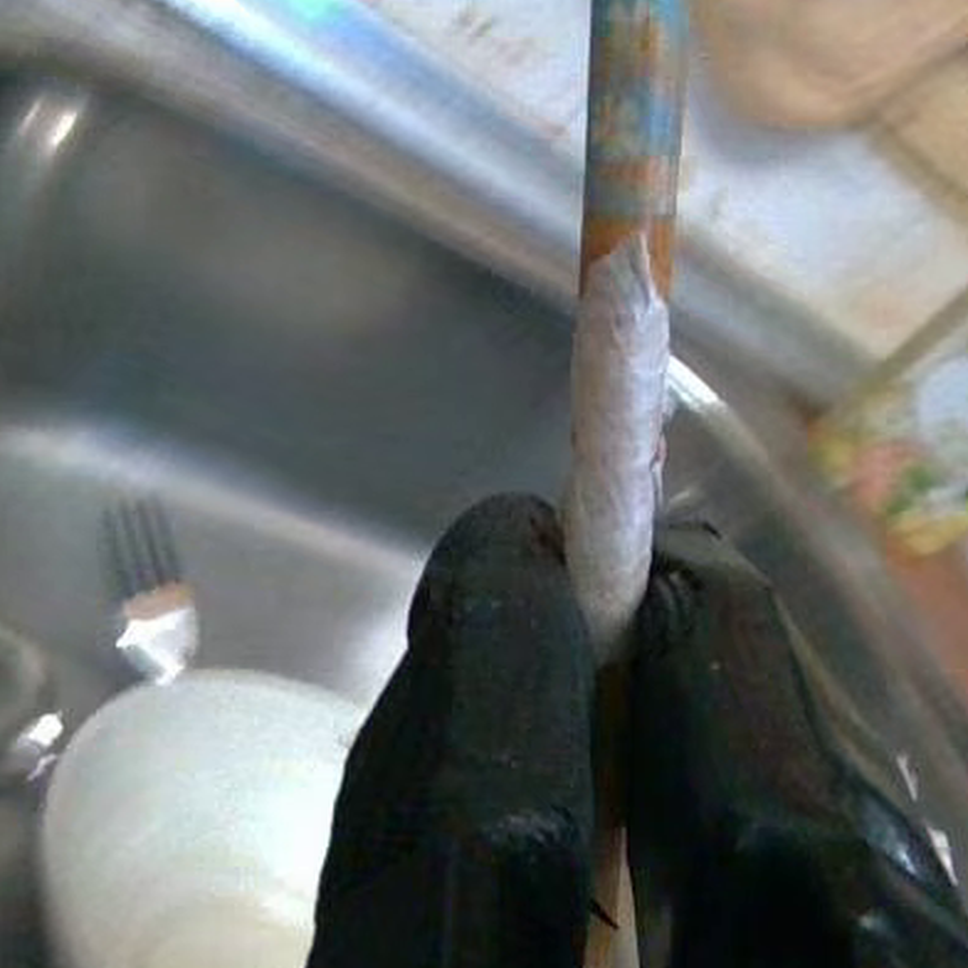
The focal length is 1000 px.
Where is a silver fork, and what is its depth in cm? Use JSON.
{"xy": [159, 621], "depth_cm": 35.1}
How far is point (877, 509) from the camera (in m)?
0.46
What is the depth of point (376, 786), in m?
0.07
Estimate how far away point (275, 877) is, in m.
0.30
